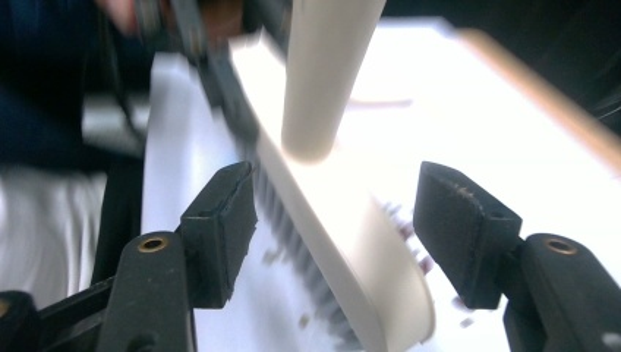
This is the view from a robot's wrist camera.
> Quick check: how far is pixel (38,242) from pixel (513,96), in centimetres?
57.1 cm
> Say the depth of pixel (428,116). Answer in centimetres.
39.5 cm
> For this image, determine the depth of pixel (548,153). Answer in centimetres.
37.5 cm
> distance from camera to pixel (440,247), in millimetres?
90 mm
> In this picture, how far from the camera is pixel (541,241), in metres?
0.067 m
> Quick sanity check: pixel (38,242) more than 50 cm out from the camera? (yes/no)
no
